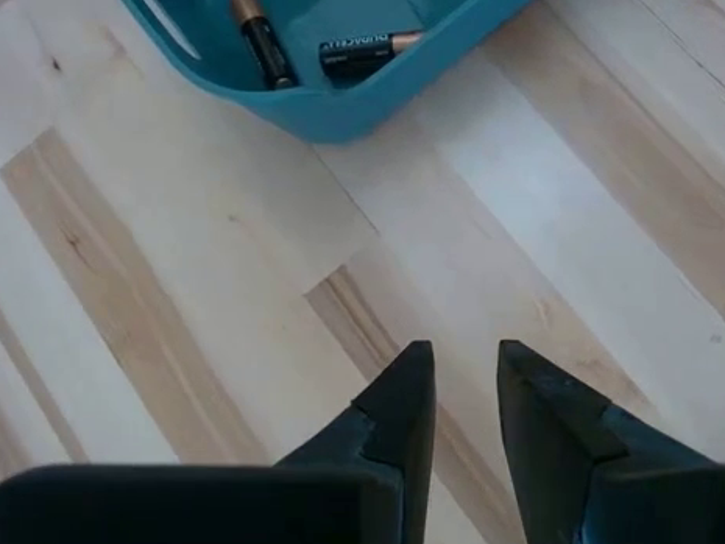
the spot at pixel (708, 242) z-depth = 0.193 m.
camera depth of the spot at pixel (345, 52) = 0.223 m.
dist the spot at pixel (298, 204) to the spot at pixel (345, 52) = 0.070 m.
